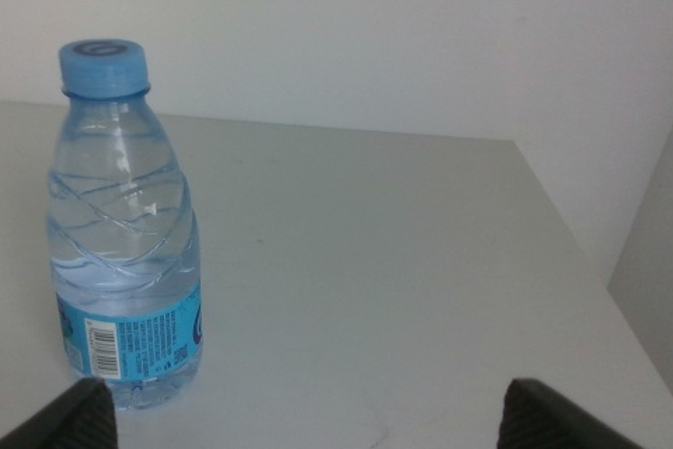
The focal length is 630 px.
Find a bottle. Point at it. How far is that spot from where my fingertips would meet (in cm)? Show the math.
Where the fingertips would meet: at (307, 425), depth: about 11.9 cm
Bottle: at (124, 237), depth: about 25.3 cm
Forward = object depth - fingertip depth = 25.3 - 11.9 = 13.4 cm
Right of the fingertips: about -6.5 cm
Down from the fingertips: about -3.9 cm
Straight-line distance = sqrt(forward^2 + right^2 + down^2) = sqrt(13.4^2 + (-6.5)^2 + (-3.9)^2) = 15.4 cm
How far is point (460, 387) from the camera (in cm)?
32.2
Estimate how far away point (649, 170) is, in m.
0.623
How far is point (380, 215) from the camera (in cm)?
47.5
